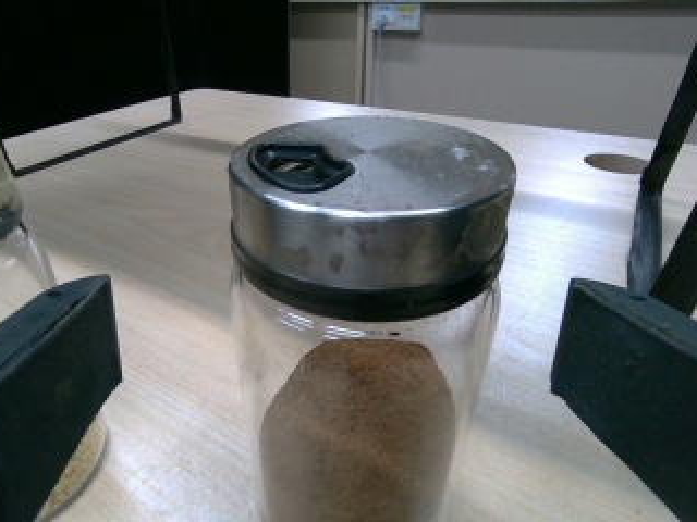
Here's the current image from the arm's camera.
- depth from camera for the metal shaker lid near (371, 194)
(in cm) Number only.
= 7.8
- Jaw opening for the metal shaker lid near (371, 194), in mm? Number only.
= 48
